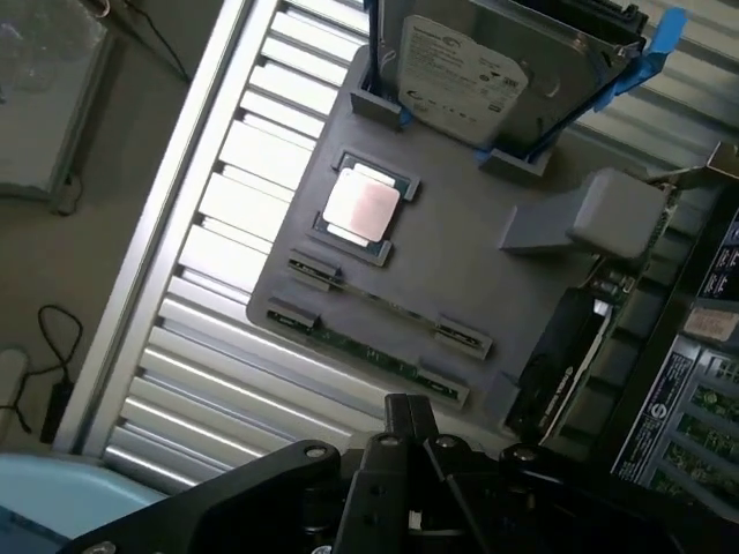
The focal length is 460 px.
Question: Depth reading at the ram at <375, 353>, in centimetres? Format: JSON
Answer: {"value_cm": 31.6}

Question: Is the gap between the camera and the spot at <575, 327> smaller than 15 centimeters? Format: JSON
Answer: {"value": false}

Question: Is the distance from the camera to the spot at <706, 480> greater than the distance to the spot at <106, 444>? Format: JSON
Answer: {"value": false}

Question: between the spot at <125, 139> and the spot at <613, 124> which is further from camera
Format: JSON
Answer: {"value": "spot at <125, 139>"}

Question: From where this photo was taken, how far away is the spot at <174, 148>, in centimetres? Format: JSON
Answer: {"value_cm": 32.2}

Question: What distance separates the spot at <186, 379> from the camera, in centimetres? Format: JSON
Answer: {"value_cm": 33.2}

